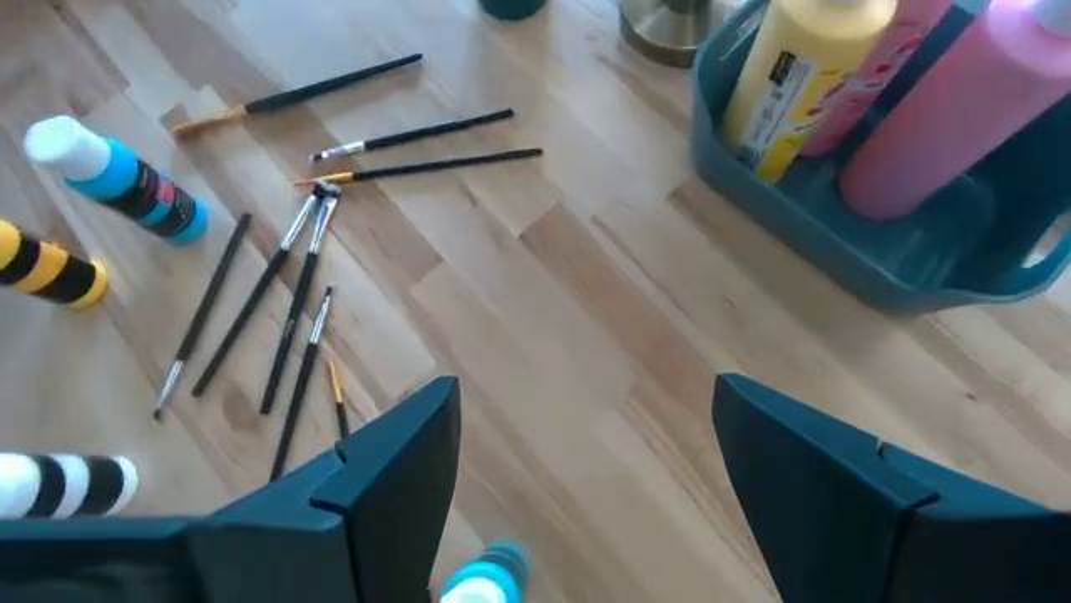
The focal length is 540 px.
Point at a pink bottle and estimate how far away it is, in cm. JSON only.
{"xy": [998, 77], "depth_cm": 22.6}
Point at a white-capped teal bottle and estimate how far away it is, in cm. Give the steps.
Location: (97, 166)
Edge pixels: (103, 203), (131, 152)
Size in the image = √((131 − 103)² + (203 − 152)²) = 58 px
Real size ≈ 3.3 cm
Depth = focal length × real size / size in the image = 540 × 3.3 / 58 = 30.7 cm
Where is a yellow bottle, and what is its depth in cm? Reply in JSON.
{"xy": [815, 39], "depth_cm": 22.9}
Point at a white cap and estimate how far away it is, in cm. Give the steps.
Location: (64, 144)
Edge pixels: (56, 170), (80, 122)
Size in the image = √((80 − 56)² + (170 − 122)²) = 54 px
Real size ≈ 2.7 cm
Depth = focal length × real size / size in the image = 540 × 2.7 / 54 = 27.0 cm
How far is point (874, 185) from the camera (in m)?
0.318
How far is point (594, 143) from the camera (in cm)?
37.0
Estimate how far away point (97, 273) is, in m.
0.343
